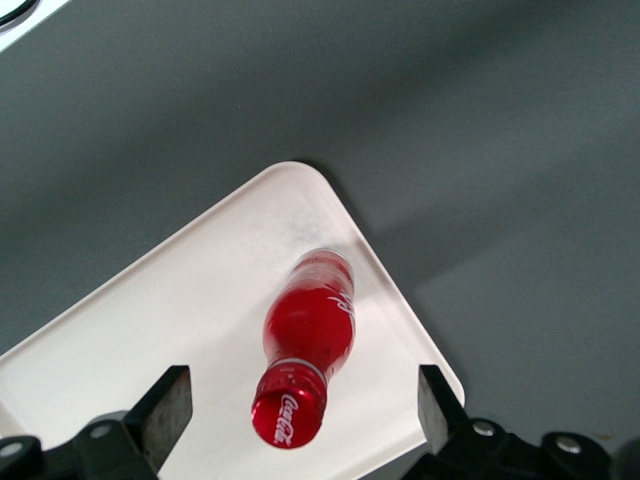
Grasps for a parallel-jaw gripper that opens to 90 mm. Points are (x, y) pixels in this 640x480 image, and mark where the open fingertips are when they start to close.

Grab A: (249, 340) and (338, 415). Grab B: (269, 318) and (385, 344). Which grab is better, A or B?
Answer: A

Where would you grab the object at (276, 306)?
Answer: [[239, 353], [355, 372]]

